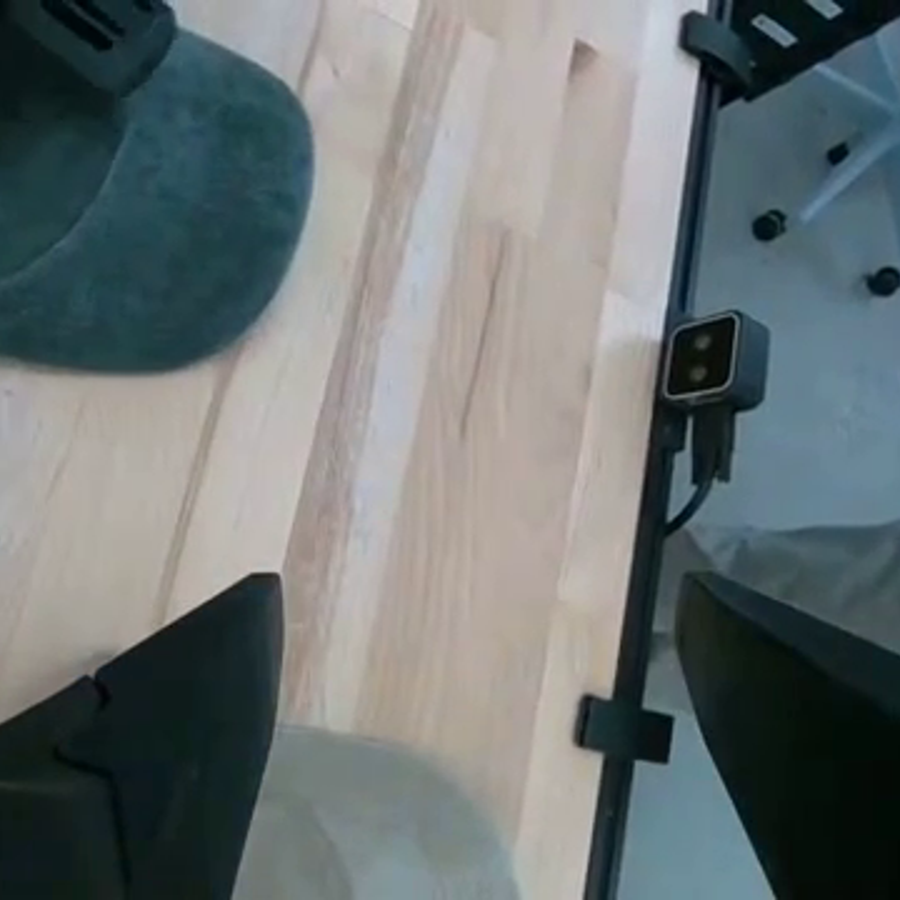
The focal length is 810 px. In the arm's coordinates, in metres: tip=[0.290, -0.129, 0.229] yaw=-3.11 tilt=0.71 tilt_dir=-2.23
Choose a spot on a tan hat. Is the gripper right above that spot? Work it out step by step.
Tan hat: at (373, 833)
Spot straight below the gripper: (133, 601)
Error right in the picture ≈ 0.084 m
Error up in the picture ≈ -0.086 m
Picture right, in the arm's axes = (cos(yaw), sin(yaw)) = (cos(-3.11), sin(-3.11)) = (-1.000, -0.032)
Picture up, in the arm's axes = (-sin(yaw), cos(yaw)) = (0.032, -1.000)
Move = error right × picture right + error up × picture up = 0.084 × (-1.000, -0.032) + (-0.086) × (0.032, -1.000) = (-0.087, 0.083) m
Goal = tip + move = (0.290, -0.129) + (-0.087, 0.083) = (0.203, -0.046) m
Distance to move = √((-0.087)² + 0.083²) = 0.120 m
Lined up (within 0.02 m)? 0.120 ≥ 0.02, so no
